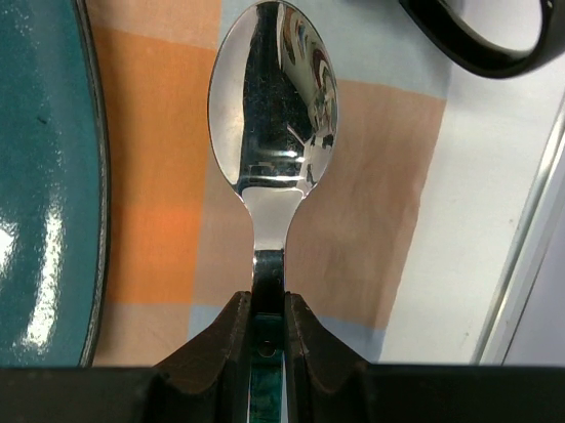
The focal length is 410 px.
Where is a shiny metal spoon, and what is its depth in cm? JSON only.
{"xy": [272, 87], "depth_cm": 11.8}
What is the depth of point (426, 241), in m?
0.19
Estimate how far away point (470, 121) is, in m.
0.18
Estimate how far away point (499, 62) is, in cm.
12.5
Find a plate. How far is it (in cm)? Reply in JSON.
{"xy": [26, 197], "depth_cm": 14.4}
